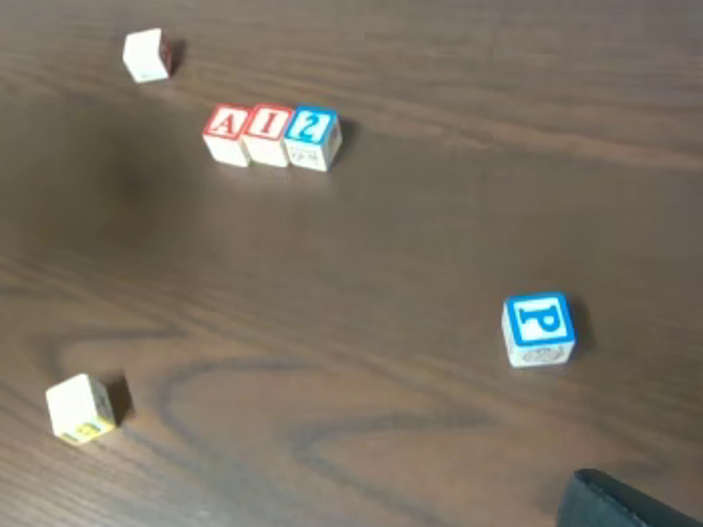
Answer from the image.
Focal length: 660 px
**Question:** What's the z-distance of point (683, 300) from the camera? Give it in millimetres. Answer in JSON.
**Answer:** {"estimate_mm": 396}

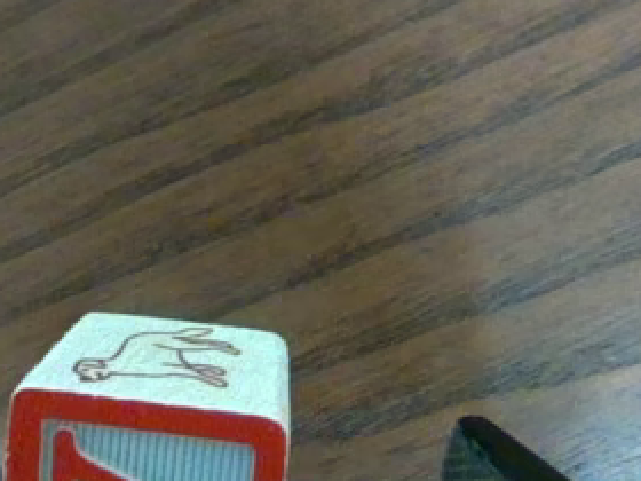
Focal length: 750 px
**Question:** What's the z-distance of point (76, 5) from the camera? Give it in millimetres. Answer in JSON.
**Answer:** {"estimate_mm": 98}

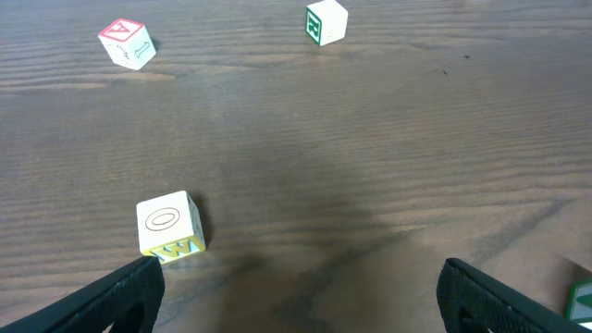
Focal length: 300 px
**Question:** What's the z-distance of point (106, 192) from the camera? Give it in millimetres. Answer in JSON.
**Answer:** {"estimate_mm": 213}

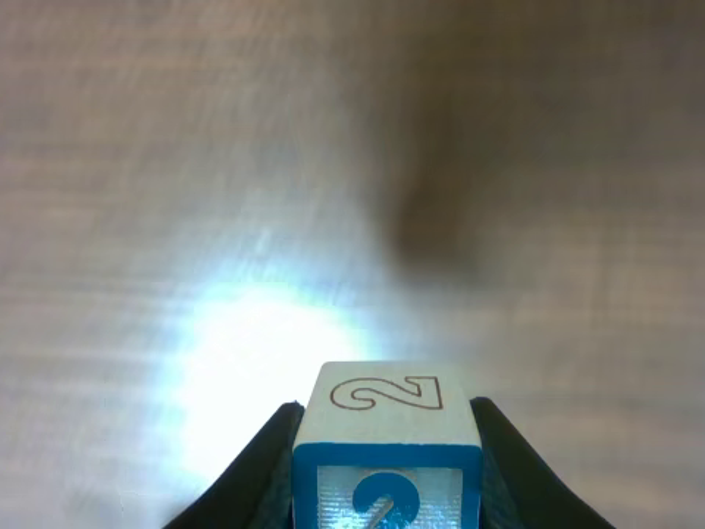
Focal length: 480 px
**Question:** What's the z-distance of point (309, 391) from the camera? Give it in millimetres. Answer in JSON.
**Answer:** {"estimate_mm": 153}

